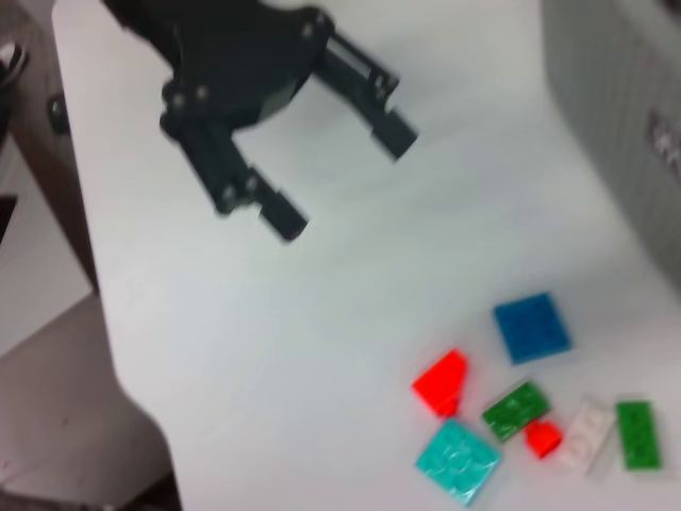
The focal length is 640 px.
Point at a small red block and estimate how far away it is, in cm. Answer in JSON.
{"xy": [438, 385], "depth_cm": 32.1}
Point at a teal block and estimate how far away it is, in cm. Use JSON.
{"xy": [458, 460], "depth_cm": 31.0}
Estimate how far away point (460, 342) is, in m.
0.341
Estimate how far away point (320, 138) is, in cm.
42.4
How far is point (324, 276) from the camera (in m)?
0.380
